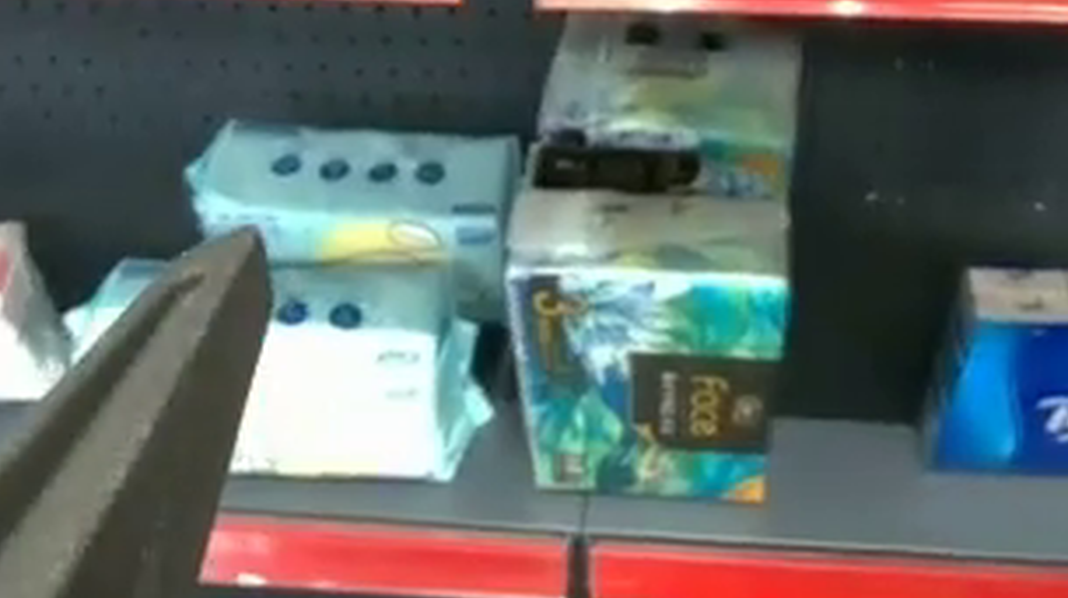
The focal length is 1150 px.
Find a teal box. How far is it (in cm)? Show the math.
Location: (642, 274)
Opposite edges: (514, 337), (783, 352)
Span in pixels = sqrt((783 - 514)**2 + (352 - 337)**2) = 269 px
Real span ~ 13.2 cm
Distance from the camera = focal length * real span / span in pixels = 1150 * 13.2 / 269 = 56.4 cm
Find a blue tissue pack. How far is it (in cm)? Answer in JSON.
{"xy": [1055, 403], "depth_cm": 62.3}
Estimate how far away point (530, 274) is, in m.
0.530
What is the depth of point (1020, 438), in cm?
64.9
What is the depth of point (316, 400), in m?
0.624
